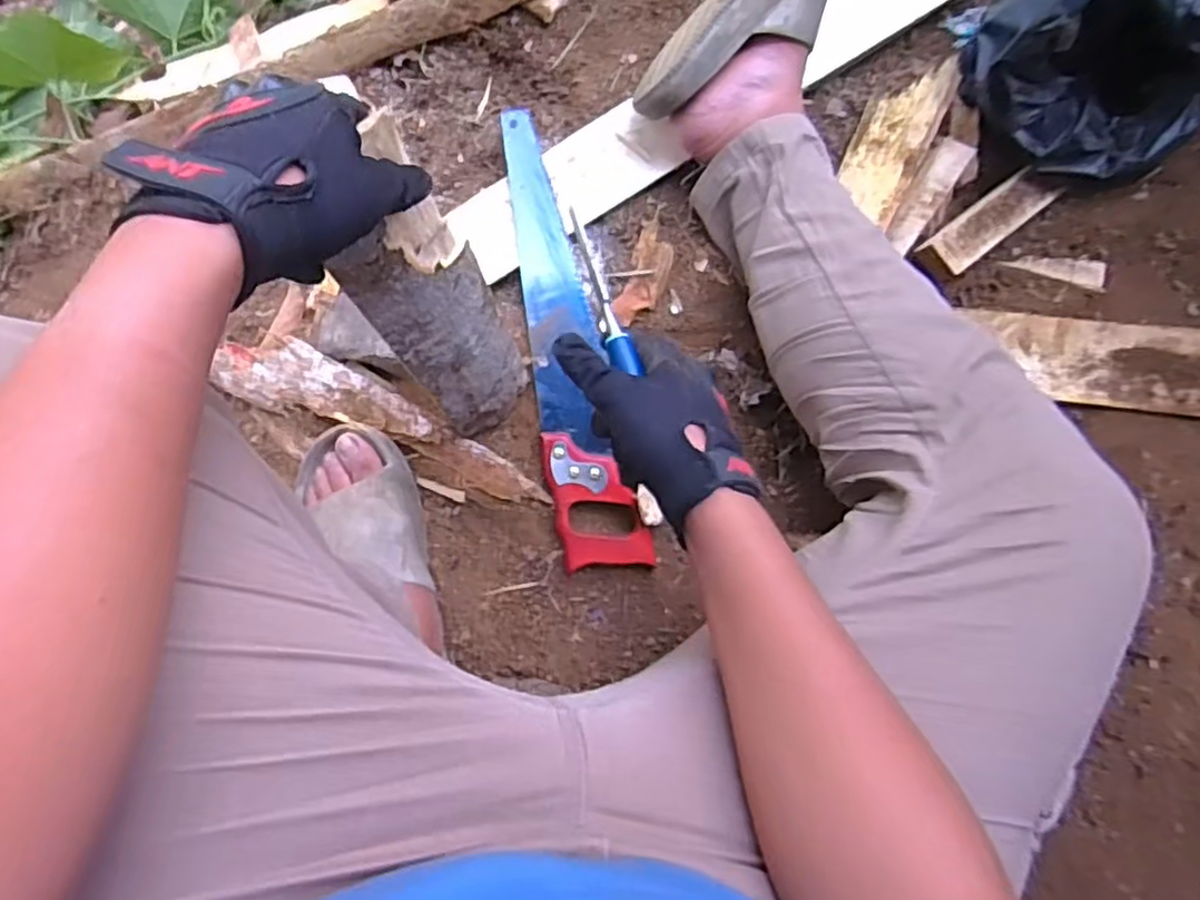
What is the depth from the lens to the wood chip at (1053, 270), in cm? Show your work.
Opposite edges: (997, 264), (1106, 277)
Actual size across the line of sight ≈ 11.5 cm
Size in the image = √((1106 − 997)² + (277 − 264)²) = 110 px
Focal length ≈ 740 px
Distance from the camera = focal length × actual size ÷ size in the image = 740 × 11.5 ÷ 110 = 77.4 cm
